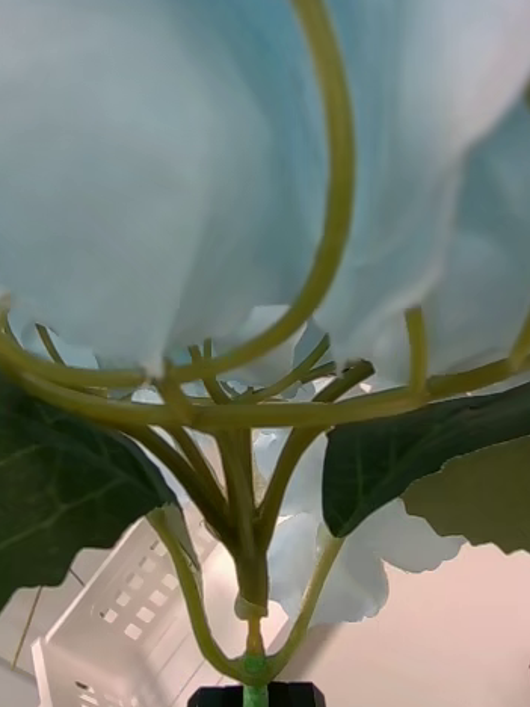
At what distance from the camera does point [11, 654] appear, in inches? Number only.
75.7
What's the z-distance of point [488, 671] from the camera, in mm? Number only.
394
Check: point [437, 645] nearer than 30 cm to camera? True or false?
False.
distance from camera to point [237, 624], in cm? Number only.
60.3
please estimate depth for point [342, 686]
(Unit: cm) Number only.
47.0
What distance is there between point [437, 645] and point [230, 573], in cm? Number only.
29.8
